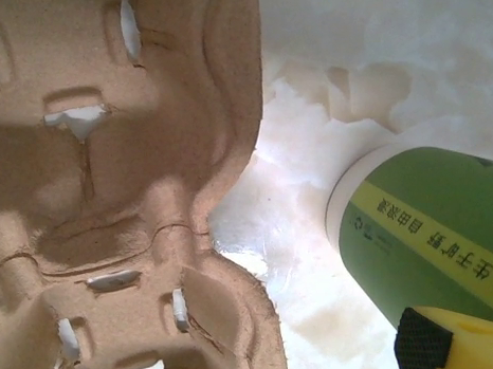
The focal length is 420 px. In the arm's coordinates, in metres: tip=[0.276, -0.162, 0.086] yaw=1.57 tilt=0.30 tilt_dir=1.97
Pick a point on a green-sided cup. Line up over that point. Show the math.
Green-sided cup: at (451, 233)
Spot straight below the gripper: (160, 246)
Error right in the picture ≈ 0.080 m
Error up in the picture ≈ 0.008 m
Picture right, in the arm's axes = (cos(yaw), sin(yaw)) = (cos(1.57), sin(1.57)) = (0.001, 1.000)
Picture up, in the arm's axes = (-sin(yaw), cos(yaw)) = (-1.000, 0.001)
Move = error right × picture right + error up × picture up = 0.080 × (0.001, 1.000) + 0.008 × (-1.000, 0.001) = (-0.008, 0.080) m
Target = tip + move = (0.276, -0.162) + (-0.008, 0.080) = (0.268, -0.082) m
Distance to move = √((-0.008)² + 0.080²) = 0.080 m
Lined up to begin with (within 0.02 m)? 0.080 ≥ 0.02, so no
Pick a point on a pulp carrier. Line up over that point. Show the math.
Pulp carrier: at (102, 159)
Spot straight below the gripper: (160, 246)
Error right in the picture ≈ -0.015 m
Error up in the picture ≈ 0.023 m
Picture right, in the arm's axes = (cos(yaw), sin(yaw)) = (cos(1.57), sin(1.57)) = (0.001, 1.000)
Picture up, in the arm's axes = (-sin(yaw), cos(yaw)) = (-1.000, 0.001)
Move = error right × picture right + error up × picture up = -0.015 × (0.001, 1.000) + 0.023 × (-1.000, 0.001) = (-0.023, -0.015) m
Target = tip + move = (0.276, -0.162) + (-0.023, -0.015) = (0.253, -0.177) m
Distance to move = √((-0.023)² + (-0.015)²) = 0.027 m
Lined up to begin with (within 0.02 m)? 0.027 ≥ 0.02, so no
